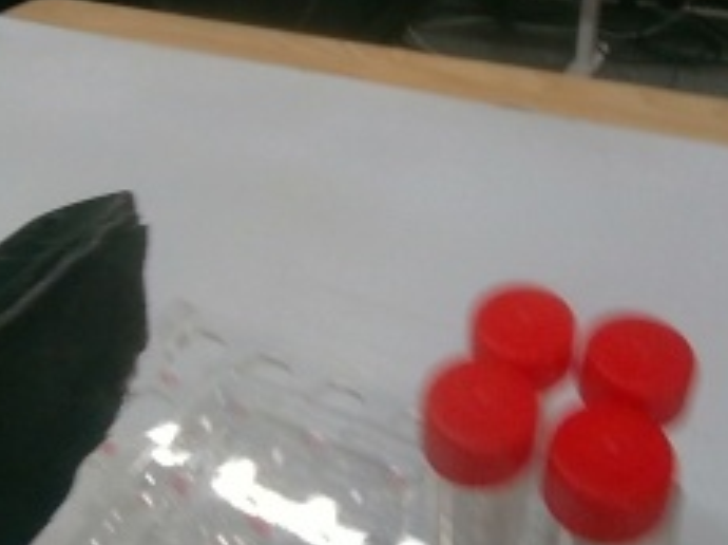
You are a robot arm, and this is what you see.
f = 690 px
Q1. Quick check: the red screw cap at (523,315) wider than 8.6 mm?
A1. Yep.

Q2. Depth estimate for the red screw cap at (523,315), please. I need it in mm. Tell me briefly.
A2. 133 mm.

